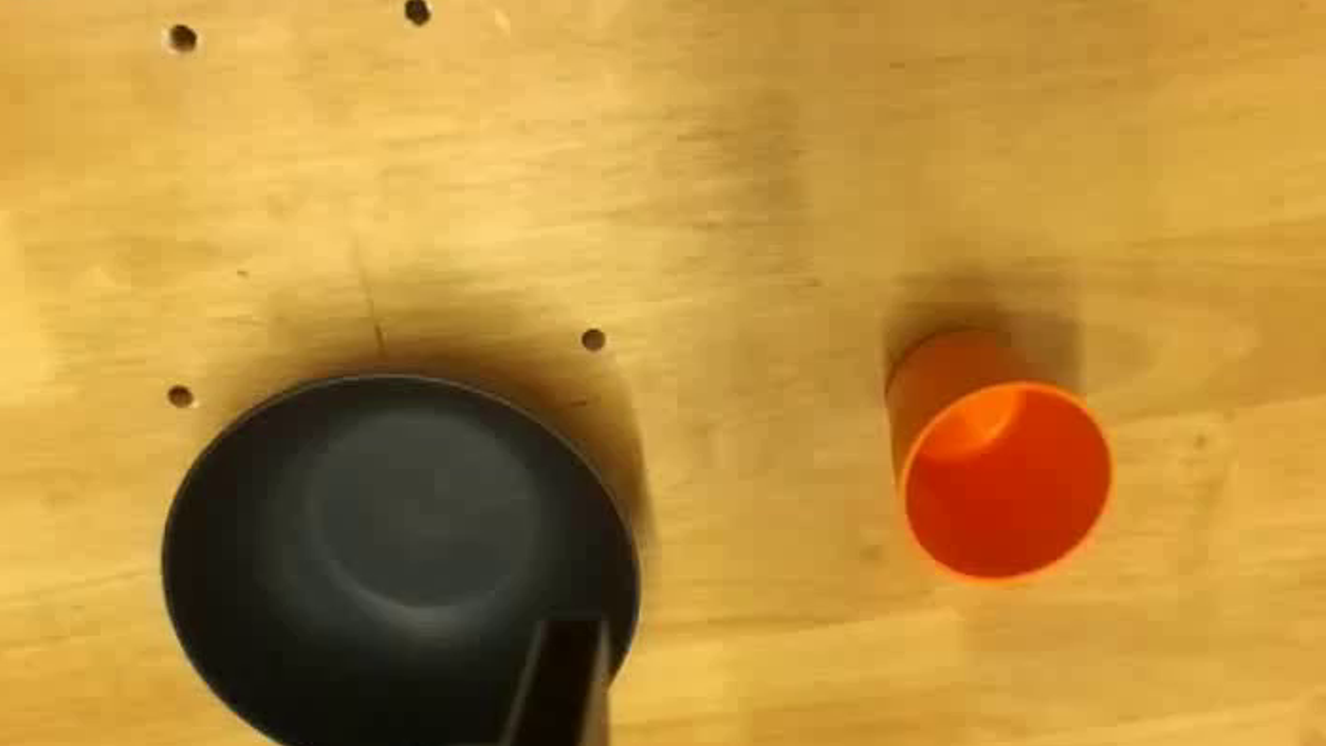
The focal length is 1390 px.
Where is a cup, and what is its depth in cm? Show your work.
Pixel: (996, 435)
Endpoints: (987, 331), (1015, 580)
Apparent size = √((1015 − 987)² + (580 − 331)²) = 251 px
Real size ≈ 9.5 cm
Depth = focal length × real size ÷ apparent size = 1390 × 9.5 ÷ 251 = 52.6 cm
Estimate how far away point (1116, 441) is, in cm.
57.2
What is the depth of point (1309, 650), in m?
0.630
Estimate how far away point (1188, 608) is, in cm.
61.5
